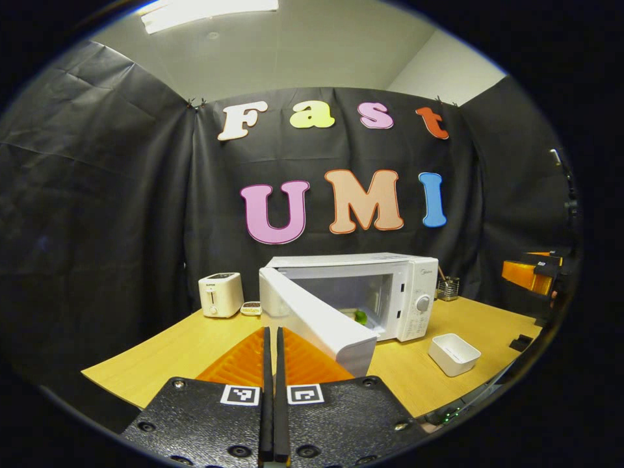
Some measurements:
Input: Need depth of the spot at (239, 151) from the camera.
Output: approximately 880 millimetres
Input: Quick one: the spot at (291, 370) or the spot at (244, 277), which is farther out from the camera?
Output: the spot at (244, 277)
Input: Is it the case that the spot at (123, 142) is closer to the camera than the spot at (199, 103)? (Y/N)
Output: Y
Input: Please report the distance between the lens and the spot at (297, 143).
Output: approximately 870 millimetres
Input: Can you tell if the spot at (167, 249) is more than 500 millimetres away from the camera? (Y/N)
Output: Y
